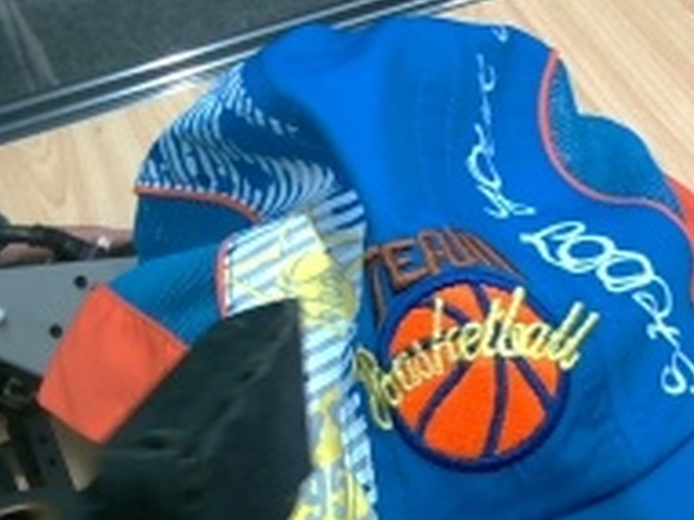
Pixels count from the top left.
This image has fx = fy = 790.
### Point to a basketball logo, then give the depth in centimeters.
(485, 387), 13.4 centimeters

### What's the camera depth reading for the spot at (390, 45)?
17.4 centimeters

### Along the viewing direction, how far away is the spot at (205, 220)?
22.1 centimeters

